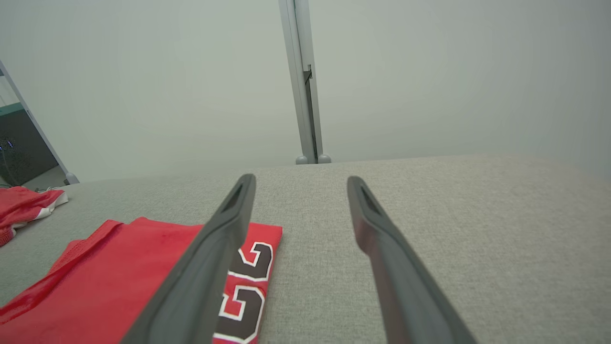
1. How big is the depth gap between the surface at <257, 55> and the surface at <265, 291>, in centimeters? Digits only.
41.3
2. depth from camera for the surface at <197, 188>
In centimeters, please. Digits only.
38.9
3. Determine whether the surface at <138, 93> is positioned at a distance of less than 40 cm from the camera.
no
